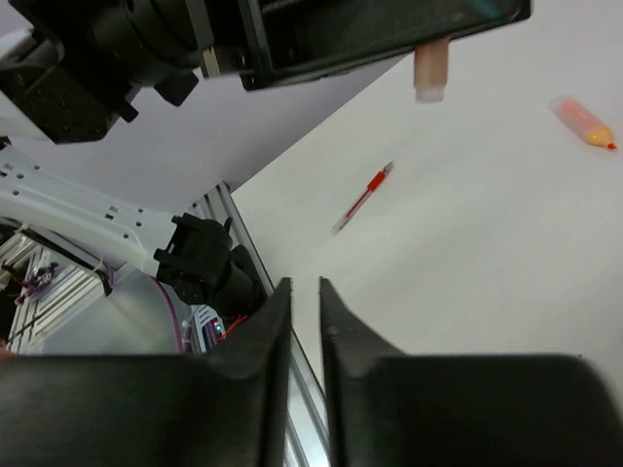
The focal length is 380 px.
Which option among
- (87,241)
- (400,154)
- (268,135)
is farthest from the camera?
(268,135)

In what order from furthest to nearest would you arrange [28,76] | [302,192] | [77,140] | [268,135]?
1. [268,135]
2. [302,192]
3. [77,140]
4. [28,76]

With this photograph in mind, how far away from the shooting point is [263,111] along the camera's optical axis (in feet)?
2.333

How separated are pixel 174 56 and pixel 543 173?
1.294 ft

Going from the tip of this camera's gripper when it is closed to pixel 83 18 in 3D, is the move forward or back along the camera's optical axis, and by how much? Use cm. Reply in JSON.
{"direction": "forward", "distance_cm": 5.2}

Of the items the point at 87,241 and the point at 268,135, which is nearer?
the point at 87,241

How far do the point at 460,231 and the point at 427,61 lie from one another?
0.329m

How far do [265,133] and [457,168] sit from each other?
1.287 feet

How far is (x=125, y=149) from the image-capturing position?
655mm

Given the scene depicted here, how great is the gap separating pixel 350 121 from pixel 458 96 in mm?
179

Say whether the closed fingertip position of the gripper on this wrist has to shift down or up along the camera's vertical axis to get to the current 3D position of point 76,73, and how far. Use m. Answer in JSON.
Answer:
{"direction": "up", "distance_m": 0.109}

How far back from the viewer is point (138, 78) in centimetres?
21.0

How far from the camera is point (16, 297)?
3.370 ft

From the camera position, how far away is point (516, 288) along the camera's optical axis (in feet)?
1.172

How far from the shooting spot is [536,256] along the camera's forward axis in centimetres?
36.5

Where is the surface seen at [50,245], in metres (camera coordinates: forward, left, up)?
(0.666, 0.458, -0.019)

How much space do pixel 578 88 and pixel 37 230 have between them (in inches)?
32.68

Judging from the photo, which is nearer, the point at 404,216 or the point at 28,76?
the point at 28,76

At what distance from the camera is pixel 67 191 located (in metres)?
0.393

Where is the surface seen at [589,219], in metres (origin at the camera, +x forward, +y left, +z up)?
(0.360, -0.267, 0.015)

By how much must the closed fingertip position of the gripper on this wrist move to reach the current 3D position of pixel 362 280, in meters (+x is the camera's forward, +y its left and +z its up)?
(0.302, -0.065, -0.034)

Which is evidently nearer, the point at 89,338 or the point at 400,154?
the point at 400,154

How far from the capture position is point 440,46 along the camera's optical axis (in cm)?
12.0

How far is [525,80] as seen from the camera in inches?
19.94

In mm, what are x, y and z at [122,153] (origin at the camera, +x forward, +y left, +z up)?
(656, 325, 141)

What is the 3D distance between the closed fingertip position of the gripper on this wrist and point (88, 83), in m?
0.172

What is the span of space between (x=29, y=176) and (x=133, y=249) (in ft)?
0.407
